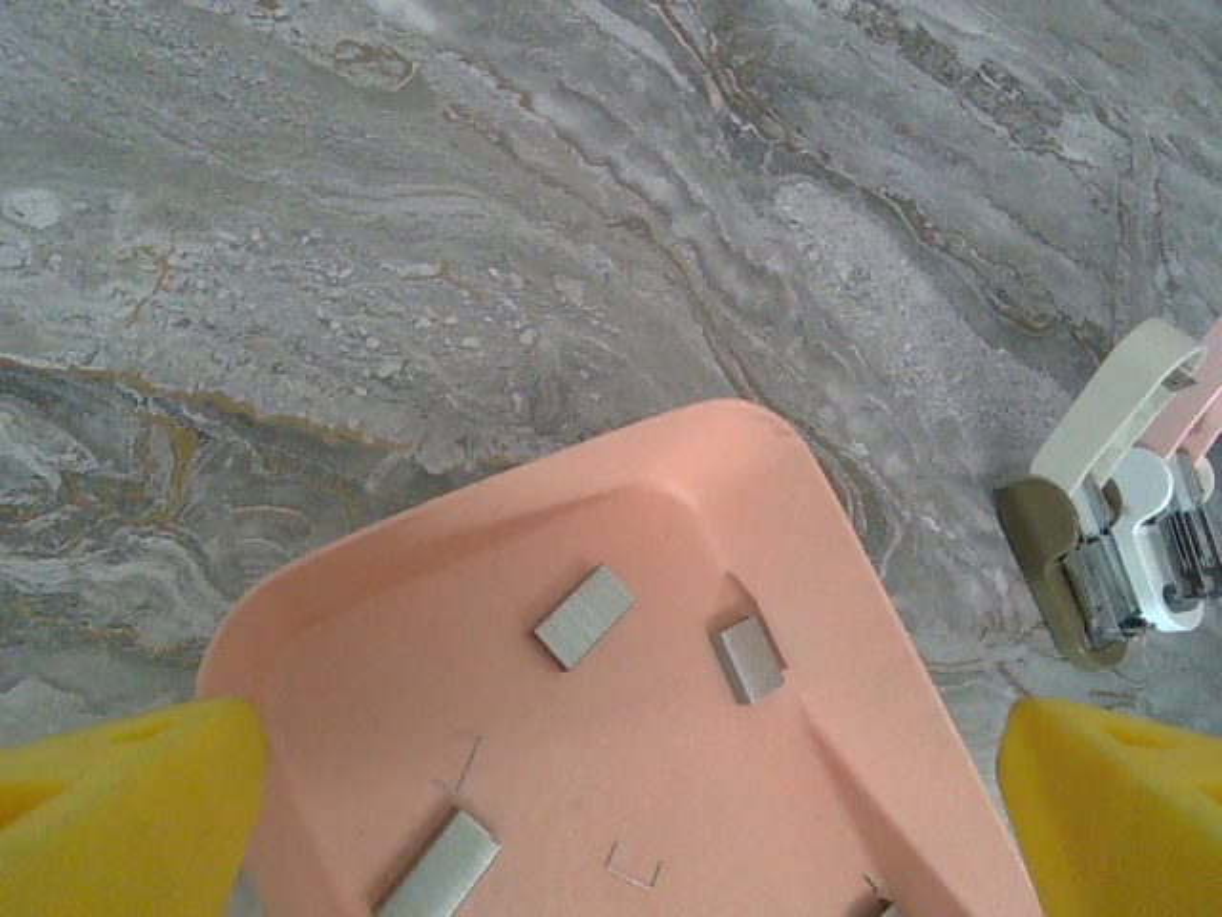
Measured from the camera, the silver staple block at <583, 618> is 17.8 centimeters away.
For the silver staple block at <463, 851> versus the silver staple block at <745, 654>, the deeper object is the silver staple block at <745, 654>.
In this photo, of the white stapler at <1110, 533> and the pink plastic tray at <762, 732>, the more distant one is the white stapler.
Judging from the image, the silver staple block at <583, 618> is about 2.4 centimeters long.
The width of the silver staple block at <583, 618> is 1.2 centimeters.
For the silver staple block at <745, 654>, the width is 1.4 centimeters.
